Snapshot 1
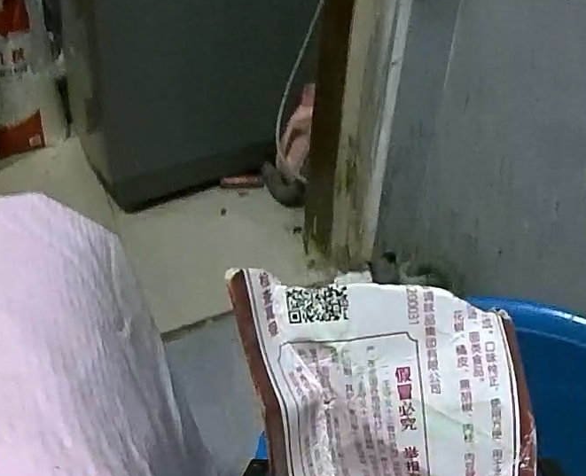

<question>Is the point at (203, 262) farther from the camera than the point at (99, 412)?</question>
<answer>Yes</answer>
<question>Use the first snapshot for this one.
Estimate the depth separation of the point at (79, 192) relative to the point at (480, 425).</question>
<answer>About 1148 mm</answer>
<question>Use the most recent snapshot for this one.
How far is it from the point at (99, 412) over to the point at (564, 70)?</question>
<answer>About 646 mm</answer>
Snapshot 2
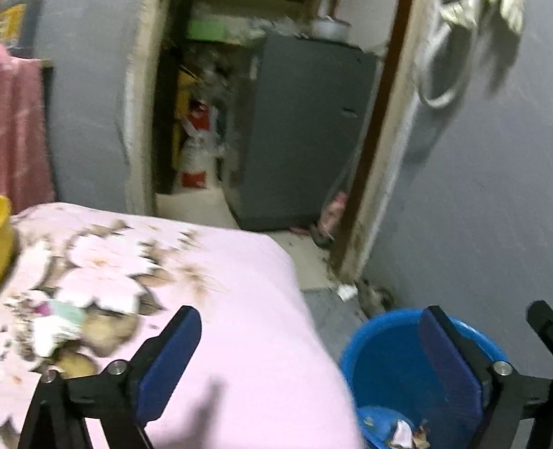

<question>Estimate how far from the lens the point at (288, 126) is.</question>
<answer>About 1022 mm</answer>
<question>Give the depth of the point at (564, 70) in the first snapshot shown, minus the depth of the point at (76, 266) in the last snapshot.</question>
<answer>385 mm</answer>
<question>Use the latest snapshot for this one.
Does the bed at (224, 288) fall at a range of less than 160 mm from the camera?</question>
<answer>No</answer>
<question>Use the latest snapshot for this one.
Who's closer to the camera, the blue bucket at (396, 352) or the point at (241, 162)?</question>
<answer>The blue bucket at (396, 352)</answer>
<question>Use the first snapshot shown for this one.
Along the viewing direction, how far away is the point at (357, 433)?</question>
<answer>About 87 mm</answer>
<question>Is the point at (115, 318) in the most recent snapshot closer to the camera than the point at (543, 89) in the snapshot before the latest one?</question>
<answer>Yes</answer>
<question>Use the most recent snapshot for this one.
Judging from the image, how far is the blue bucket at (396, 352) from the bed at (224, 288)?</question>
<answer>About 336 mm</answer>
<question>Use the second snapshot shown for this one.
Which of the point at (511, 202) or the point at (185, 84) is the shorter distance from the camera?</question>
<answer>The point at (511, 202)</answer>
